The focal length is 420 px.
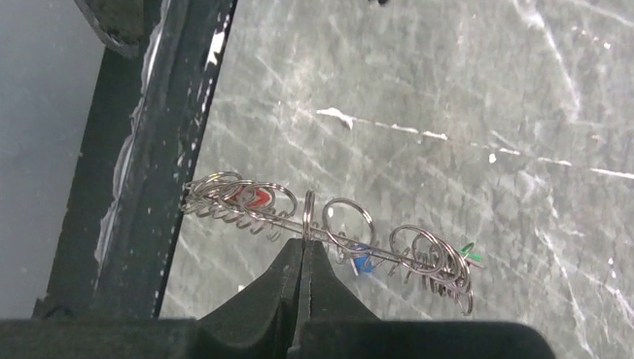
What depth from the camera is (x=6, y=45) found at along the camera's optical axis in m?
0.440

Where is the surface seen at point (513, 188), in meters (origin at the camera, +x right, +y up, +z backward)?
(0.162, -0.007, -0.346)

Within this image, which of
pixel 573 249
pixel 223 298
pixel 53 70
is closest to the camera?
pixel 573 249

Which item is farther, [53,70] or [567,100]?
[53,70]

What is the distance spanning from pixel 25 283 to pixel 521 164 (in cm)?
47.6

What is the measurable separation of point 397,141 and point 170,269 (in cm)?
23.8

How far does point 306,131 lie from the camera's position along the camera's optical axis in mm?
380

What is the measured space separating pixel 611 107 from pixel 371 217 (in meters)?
0.212

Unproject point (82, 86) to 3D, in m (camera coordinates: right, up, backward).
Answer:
(-0.232, 0.092, -0.419)

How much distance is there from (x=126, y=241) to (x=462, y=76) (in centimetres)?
33.9

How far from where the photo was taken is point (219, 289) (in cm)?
38.1

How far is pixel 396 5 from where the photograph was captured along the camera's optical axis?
14.84 inches

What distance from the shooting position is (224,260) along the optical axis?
0.383 m

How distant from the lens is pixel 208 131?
0.396m

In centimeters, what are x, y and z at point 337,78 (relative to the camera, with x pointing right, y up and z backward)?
(1.9, 9.0, -38.0)

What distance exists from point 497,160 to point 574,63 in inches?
3.93

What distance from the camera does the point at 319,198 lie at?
14.67 inches

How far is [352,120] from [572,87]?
0.182 meters

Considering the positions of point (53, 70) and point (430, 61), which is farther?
point (53, 70)

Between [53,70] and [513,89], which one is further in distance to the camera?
[53,70]

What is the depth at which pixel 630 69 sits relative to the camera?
339mm

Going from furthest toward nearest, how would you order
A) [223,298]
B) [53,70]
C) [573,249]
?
[53,70]
[223,298]
[573,249]

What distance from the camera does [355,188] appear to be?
0.368 m
